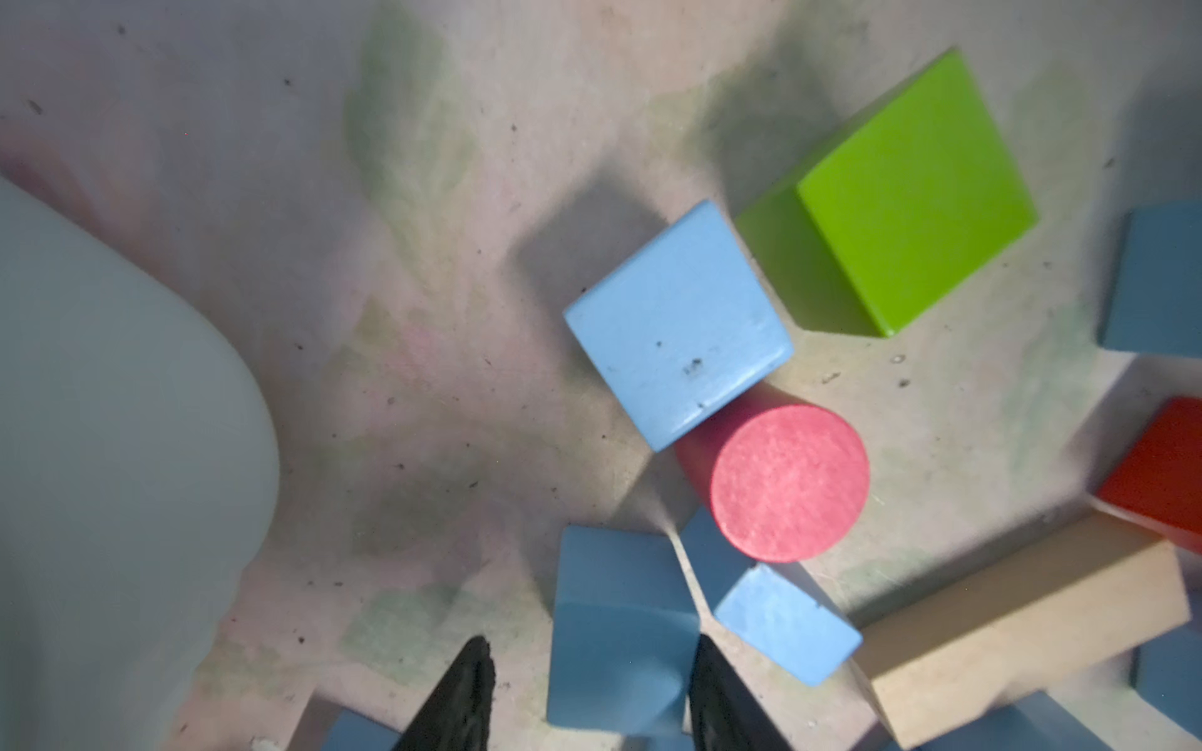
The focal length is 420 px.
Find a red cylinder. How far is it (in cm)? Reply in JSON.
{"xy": [774, 460], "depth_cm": 7.6}
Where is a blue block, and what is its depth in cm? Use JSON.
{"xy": [678, 326], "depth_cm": 7.3}
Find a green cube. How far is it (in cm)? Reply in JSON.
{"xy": [903, 204], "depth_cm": 6.8}
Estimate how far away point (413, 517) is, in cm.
10.6
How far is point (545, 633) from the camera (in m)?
0.11
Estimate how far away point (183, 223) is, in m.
0.09
